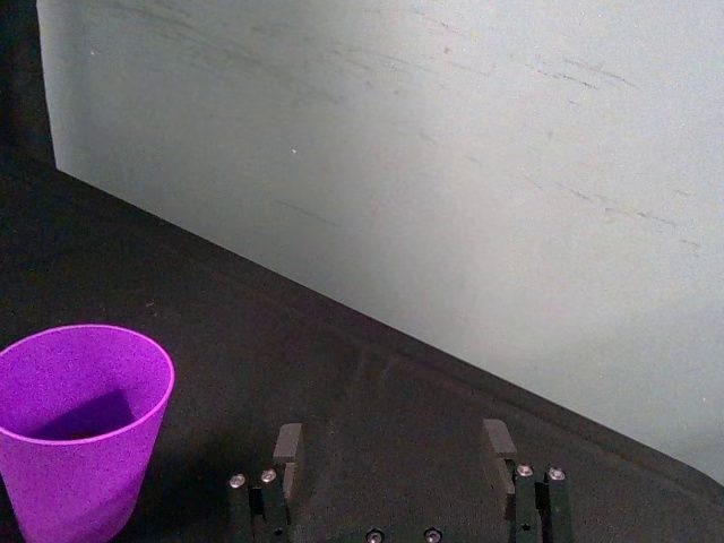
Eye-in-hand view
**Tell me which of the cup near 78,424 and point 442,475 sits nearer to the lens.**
That's the cup near 78,424.

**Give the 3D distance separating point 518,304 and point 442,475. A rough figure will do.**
Just about 44 centimeters.

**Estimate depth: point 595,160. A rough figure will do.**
Around 58 centimeters.

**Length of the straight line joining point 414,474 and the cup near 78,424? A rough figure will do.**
Estimated: 19 centimeters.

